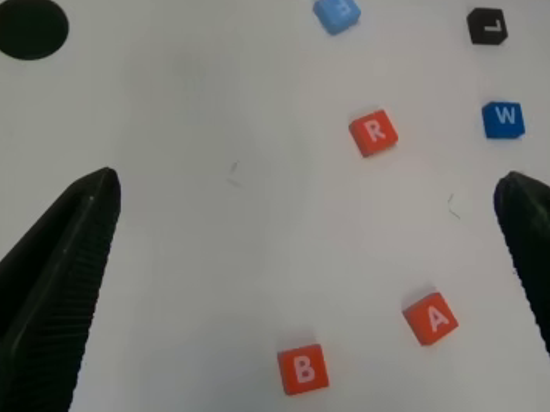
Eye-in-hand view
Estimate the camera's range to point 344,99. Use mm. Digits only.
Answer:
428
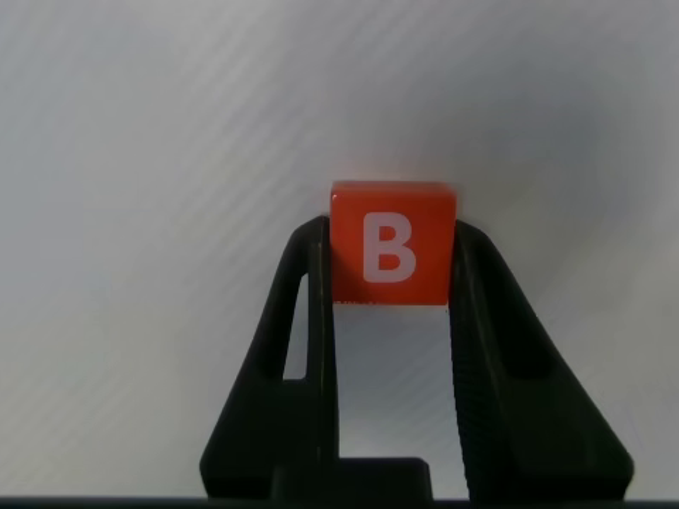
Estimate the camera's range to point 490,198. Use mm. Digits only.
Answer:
122
